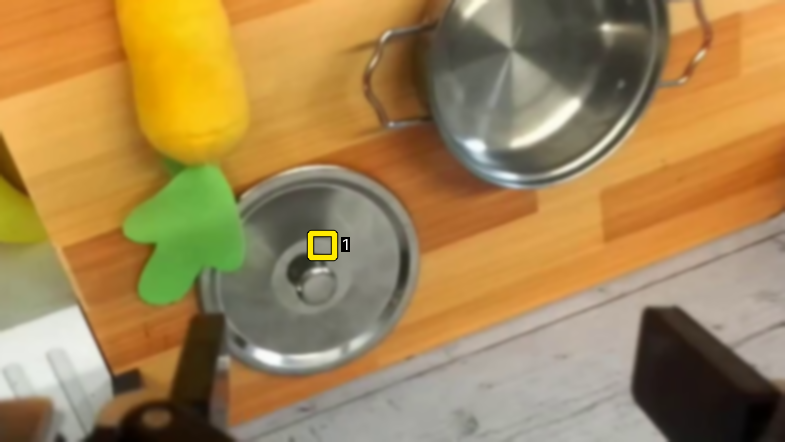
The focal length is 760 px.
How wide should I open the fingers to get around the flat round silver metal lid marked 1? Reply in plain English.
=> I'd put it at 7.5 cm.
